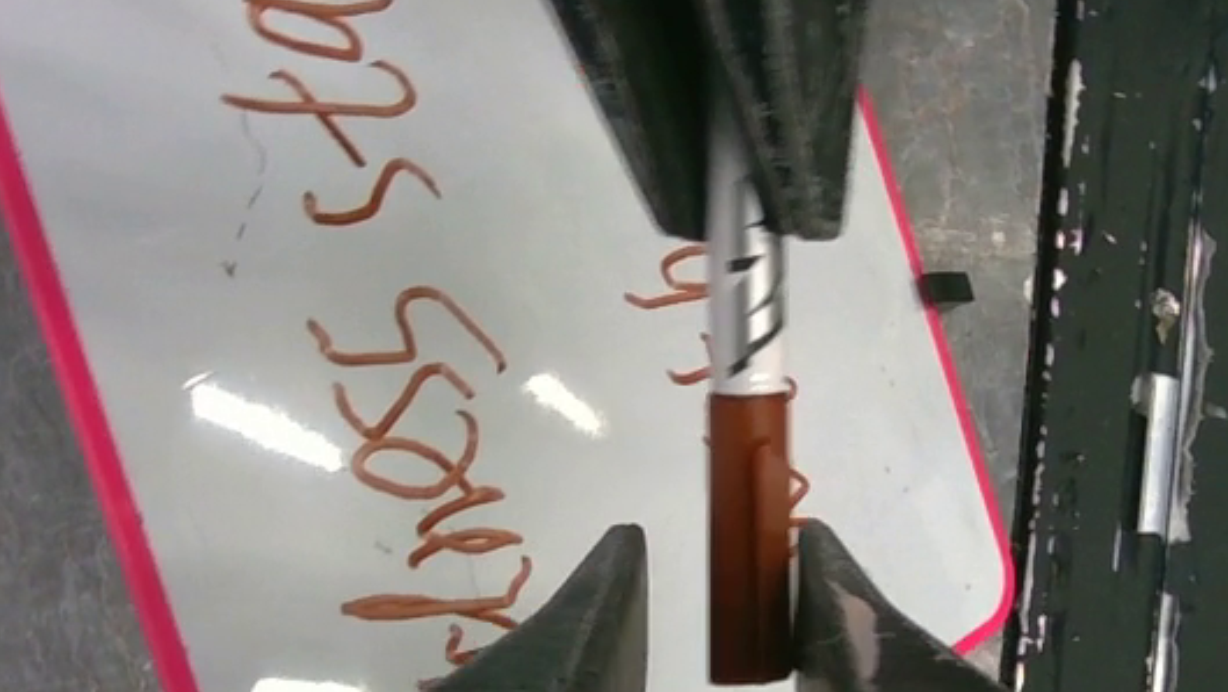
Which of the two, the marker located at [753, 651] or the board located at [370, 300], is further from the camera? Use a full sentence.
Answer:
Ranking the marker located at [753, 651] and the board located at [370, 300] by depth, the farther comes out as the board.
what length is the marker located at [753, 651]
Use a full sentence.
Answer:
The real-world length of the marker located at [753, 651] comes to approximately 6.4 centimetres.
